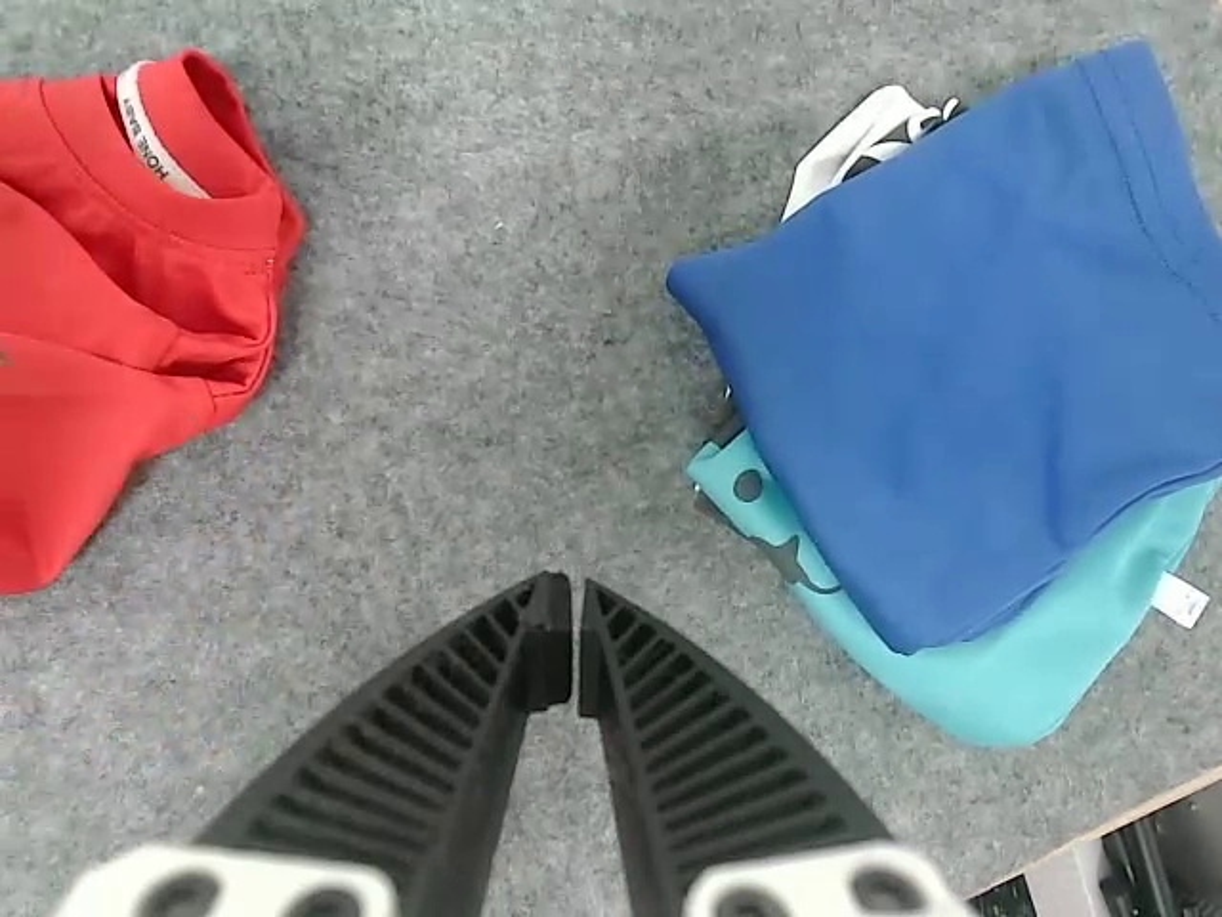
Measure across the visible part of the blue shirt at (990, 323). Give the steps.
Real size ≈ 12.9 cm
Edges: (902, 156), (1099, 529)
Apparent size = sqrt((1099 - 902)^2 + (529 - 156)^2) = 422 px
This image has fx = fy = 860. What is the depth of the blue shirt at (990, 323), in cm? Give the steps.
Depth = focal length * real size / apparent size = 860 * 12.9 / 422 = 26.3 cm
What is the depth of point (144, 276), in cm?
25.0
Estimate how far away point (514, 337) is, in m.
0.29
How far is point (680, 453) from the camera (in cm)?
30.4
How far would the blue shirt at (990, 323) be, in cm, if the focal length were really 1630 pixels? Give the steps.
Depth = focal length * real size / apparent size = 1630 * 12.9 / 422 = 49.8 cm
